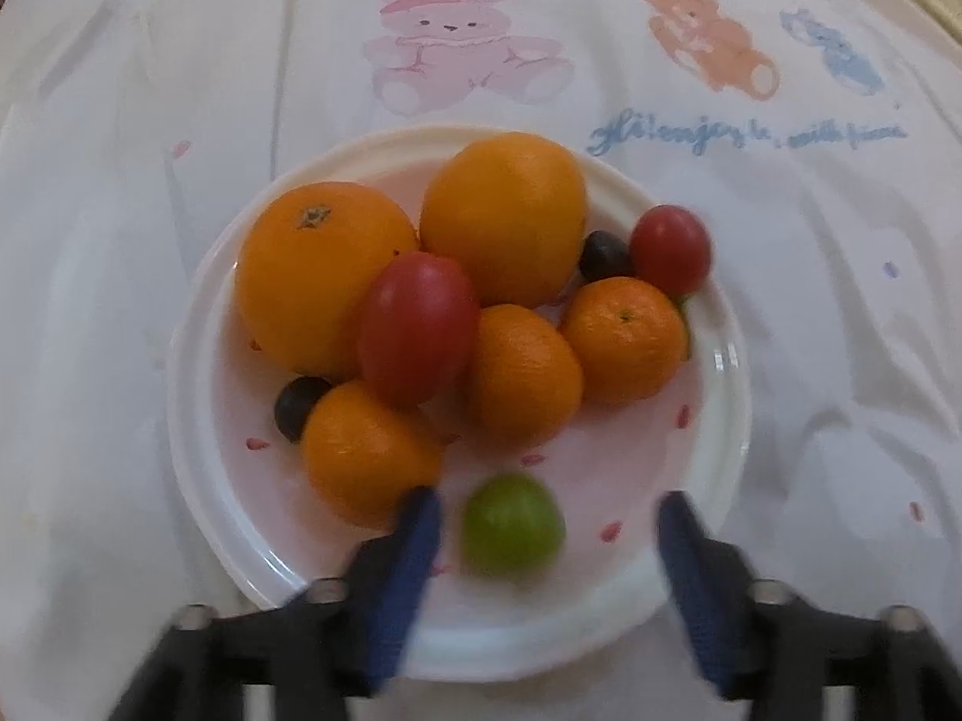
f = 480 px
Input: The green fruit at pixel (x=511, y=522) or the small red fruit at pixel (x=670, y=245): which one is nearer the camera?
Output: green fruit
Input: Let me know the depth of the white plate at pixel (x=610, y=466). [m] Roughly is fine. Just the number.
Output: 0.16
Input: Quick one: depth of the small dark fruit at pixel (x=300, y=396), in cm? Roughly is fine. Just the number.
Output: 13
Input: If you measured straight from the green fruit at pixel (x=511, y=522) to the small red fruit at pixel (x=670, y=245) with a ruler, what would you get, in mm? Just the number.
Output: 104
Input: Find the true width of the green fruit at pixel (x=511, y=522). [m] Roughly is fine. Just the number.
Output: 0.03
